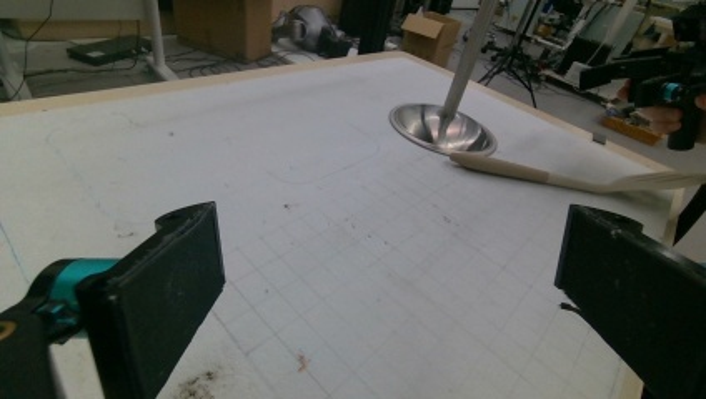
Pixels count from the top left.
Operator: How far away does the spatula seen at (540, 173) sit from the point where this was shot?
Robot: The spatula seen at (540, 173) appears at a camera distance of 42.2 cm.
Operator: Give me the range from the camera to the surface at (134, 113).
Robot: The distance between the lens and the surface at (134, 113) is 38.0 cm.
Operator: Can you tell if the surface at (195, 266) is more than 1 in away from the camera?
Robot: Yes
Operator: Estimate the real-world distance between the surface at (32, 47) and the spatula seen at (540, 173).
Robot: A straight line from the surface at (32, 47) to the spatula seen at (540, 173) would be 241.1 cm long.
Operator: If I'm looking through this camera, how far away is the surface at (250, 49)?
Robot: The depth of the surface at (250, 49) is 214.4 cm.
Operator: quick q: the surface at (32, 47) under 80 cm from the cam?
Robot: No
